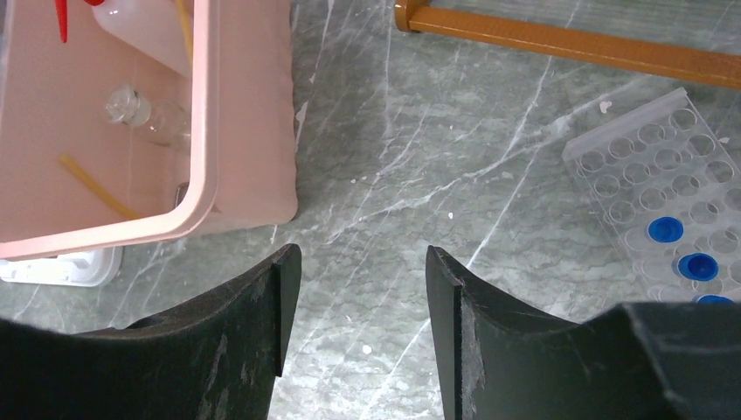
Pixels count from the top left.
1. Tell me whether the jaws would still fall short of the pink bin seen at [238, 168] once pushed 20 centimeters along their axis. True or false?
False.
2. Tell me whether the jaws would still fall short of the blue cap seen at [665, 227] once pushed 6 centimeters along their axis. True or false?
False.
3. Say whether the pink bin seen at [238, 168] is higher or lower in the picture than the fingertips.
Higher.
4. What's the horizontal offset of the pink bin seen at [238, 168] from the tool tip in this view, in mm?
Left: 90 millimeters.
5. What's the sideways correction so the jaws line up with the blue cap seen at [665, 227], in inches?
Right: 6.0 inches.
